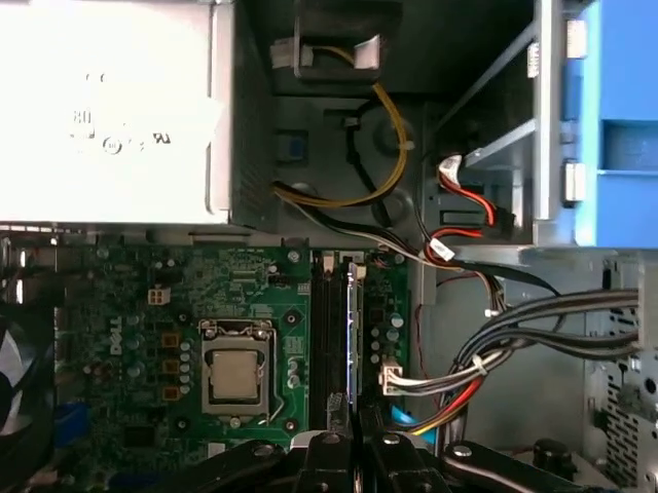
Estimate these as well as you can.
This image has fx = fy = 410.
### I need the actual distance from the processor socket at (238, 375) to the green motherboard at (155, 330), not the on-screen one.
6.5 centimeters

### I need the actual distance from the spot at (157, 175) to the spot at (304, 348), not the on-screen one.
17.7 centimeters

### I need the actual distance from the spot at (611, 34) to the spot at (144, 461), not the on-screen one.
34.2 centimeters

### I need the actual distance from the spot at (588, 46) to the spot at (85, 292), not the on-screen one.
30.6 centimeters

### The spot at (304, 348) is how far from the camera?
28.3 centimeters

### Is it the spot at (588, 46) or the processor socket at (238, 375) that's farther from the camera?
the processor socket at (238, 375)

